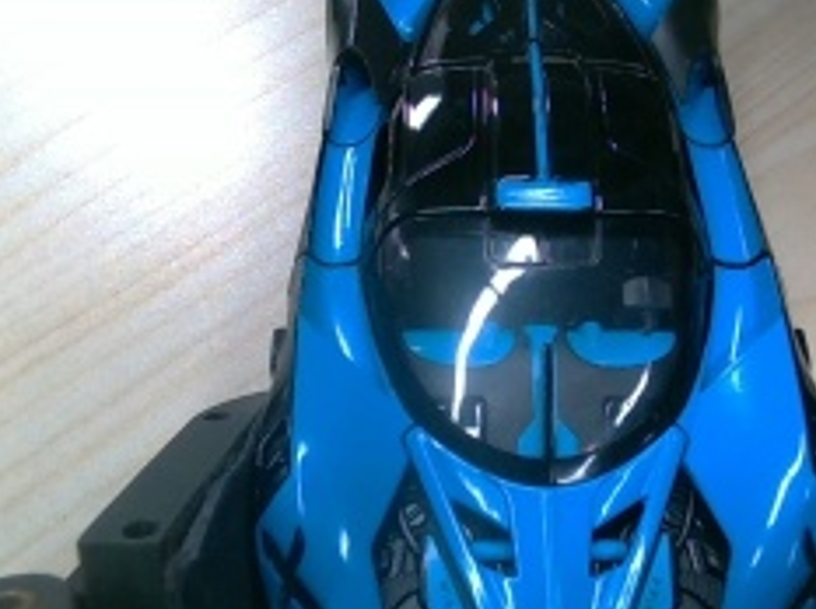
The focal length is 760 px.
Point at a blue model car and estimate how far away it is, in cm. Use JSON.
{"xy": [551, 530], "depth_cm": 7.1}
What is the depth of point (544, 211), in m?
0.079
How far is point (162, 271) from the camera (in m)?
0.131
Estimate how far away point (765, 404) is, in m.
0.076
